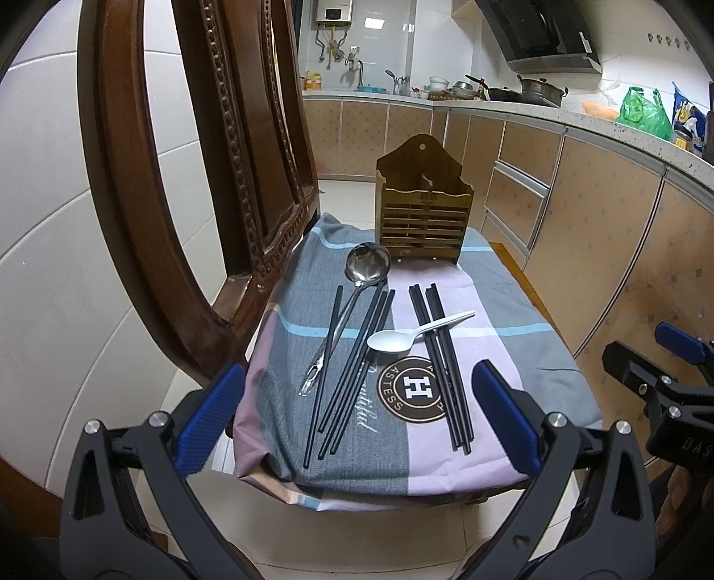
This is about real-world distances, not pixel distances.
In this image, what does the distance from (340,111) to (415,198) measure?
200.3 cm

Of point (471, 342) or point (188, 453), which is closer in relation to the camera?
point (188, 453)

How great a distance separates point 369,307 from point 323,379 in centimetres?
12.4

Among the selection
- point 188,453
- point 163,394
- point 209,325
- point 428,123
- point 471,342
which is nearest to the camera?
point 188,453

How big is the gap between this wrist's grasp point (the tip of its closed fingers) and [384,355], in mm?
173

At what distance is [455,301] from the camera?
1.202 feet

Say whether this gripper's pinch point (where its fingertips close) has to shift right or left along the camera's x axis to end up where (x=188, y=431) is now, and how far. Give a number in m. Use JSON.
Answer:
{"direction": "left", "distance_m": 0.050}

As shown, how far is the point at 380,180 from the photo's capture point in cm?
38.2

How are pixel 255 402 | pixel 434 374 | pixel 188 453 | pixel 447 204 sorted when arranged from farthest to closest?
pixel 447 204 → pixel 434 374 → pixel 255 402 → pixel 188 453

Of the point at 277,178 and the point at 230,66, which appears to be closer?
the point at 230,66

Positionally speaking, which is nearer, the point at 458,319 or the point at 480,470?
the point at 480,470

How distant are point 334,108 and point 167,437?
92.56 inches

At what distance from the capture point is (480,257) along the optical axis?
456mm

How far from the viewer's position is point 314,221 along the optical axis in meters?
0.489

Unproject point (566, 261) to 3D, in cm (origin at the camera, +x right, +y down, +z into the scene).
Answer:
(62.7, -6.4, 64.8)

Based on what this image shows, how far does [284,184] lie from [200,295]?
0.738 ft

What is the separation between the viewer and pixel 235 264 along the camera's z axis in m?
0.233

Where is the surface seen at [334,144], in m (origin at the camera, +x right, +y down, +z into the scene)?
(-0.189, -1.157, 2.094)

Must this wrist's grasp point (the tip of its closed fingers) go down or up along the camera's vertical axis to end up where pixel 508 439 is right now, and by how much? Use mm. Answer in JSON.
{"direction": "down", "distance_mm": 18}

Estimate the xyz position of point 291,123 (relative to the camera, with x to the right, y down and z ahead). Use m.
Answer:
(-0.110, -0.264, 0.391)

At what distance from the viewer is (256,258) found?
243mm

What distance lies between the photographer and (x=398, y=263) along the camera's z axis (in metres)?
0.441

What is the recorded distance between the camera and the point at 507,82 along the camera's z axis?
1.495 meters

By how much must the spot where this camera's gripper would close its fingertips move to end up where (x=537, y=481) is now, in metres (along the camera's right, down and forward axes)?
(0.043, 0.013, -0.089)

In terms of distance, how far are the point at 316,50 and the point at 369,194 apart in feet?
5.414

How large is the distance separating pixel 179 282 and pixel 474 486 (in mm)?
271

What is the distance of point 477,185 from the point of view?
1.245 meters
